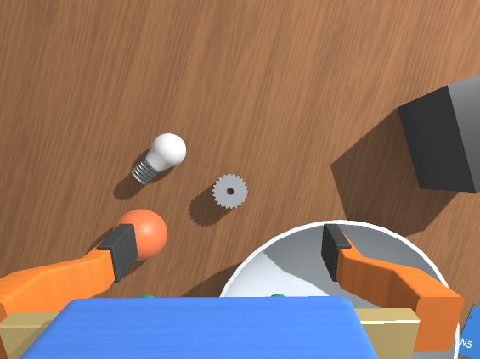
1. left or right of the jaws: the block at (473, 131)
The answer is right.
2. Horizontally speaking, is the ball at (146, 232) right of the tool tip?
no
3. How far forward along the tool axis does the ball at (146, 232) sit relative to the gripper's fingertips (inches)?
The ball at (146, 232): 3.4 in.
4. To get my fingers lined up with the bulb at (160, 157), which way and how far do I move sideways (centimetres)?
It comes to 6.3 cm left.
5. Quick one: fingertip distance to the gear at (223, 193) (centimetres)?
Around 11.1 cm to the gear at (223, 193).
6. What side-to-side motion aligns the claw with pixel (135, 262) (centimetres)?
Roughly 9.7 cm left.
